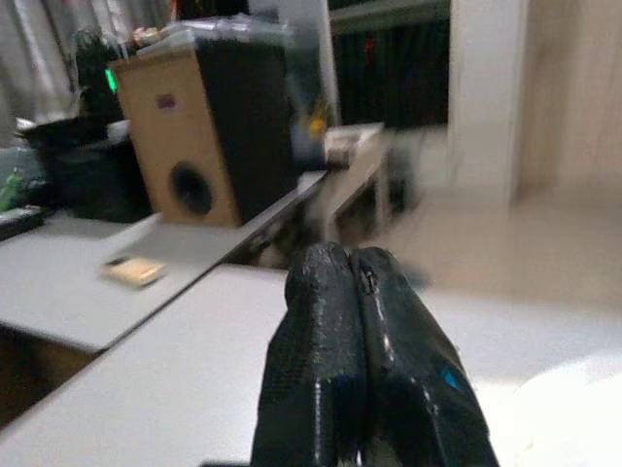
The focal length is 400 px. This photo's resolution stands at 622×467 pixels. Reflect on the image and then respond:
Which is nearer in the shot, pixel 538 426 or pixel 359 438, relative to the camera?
pixel 359 438

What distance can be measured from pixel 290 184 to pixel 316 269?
865 millimetres

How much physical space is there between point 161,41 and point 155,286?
1.632 ft

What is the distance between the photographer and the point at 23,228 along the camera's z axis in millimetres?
910

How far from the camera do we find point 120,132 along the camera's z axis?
0.869m

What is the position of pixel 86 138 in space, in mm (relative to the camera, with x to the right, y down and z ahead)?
(-517, -223, 890)

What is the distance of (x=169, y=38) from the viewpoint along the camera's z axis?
2.552 feet

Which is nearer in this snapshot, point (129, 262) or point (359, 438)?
point (359, 438)

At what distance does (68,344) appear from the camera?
0.532 meters

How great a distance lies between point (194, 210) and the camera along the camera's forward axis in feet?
2.695

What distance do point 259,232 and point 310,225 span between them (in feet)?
1.034

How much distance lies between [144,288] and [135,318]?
0.268ft

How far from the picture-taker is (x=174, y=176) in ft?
2.654

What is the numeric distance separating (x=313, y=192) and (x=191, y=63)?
1.287 ft

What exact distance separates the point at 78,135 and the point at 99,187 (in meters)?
0.130

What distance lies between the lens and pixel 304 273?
0.252 feet

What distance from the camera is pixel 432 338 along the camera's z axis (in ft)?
0.214

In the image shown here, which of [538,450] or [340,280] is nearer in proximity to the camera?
[340,280]

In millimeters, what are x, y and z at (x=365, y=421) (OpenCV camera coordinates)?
(8, 29, 62)

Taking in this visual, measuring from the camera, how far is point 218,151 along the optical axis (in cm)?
74.3

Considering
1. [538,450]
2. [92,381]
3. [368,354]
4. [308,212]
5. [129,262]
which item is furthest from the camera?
[308,212]

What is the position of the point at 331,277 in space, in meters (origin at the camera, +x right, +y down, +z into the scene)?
(0.003, 0.008, 0.075)

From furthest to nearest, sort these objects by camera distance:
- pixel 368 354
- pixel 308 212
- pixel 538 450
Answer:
pixel 308 212 → pixel 538 450 → pixel 368 354
